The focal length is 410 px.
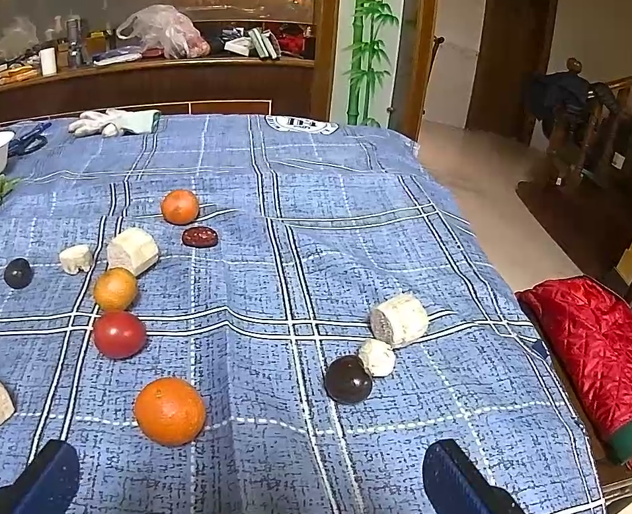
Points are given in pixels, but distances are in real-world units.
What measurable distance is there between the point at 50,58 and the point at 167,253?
3.143 ft

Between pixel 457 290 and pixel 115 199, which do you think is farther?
pixel 115 199

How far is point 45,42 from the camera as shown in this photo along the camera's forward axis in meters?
0.95

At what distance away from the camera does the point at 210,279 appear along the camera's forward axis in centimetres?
29.2

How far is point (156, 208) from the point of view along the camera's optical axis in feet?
1.26

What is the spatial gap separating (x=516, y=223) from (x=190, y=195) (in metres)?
2.56

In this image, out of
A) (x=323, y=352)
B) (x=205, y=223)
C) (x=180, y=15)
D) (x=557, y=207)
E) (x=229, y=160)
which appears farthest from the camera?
(x=557, y=207)

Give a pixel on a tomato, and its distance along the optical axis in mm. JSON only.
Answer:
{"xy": [118, 335], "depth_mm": 214}

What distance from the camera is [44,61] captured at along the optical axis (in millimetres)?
843

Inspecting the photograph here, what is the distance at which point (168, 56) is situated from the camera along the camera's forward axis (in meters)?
0.91

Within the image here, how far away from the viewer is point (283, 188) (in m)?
0.42

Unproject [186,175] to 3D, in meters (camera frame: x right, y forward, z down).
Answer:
(-0.153, 0.472, -0.102)

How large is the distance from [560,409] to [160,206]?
0.37 meters

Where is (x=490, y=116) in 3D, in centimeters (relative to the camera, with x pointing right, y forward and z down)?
(203.8, 420.7, -166.9)

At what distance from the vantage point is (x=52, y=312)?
249 millimetres

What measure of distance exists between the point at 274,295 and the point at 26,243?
238 millimetres

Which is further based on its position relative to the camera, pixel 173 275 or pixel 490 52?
pixel 490 52

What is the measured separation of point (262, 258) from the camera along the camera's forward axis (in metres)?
0.34
